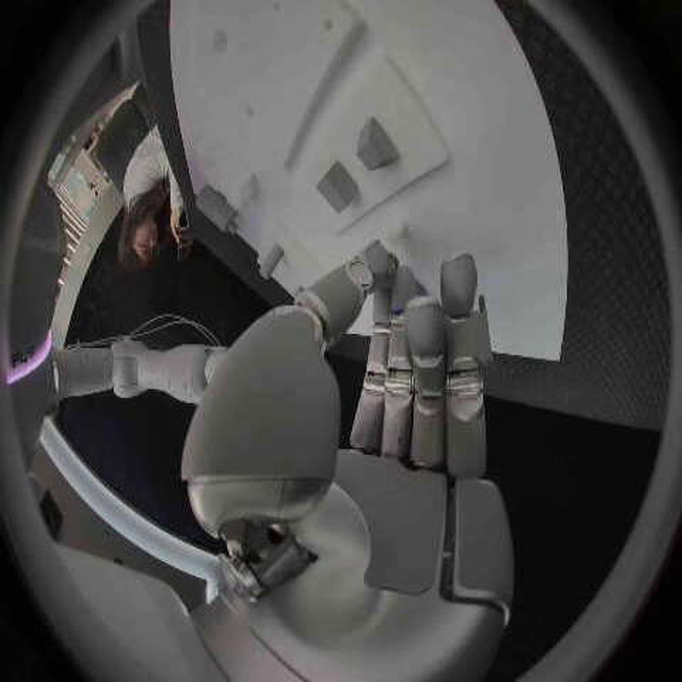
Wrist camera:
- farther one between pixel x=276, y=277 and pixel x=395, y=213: Pixel x=276, y=277.
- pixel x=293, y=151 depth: 11.1 cm.
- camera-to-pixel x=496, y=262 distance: 9.9 cm.
